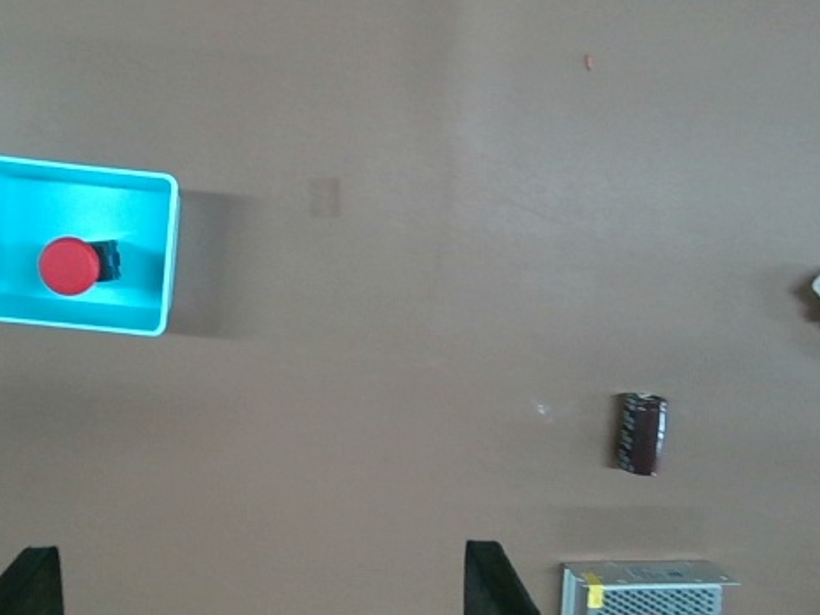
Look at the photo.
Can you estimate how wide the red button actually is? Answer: 3.9 cm
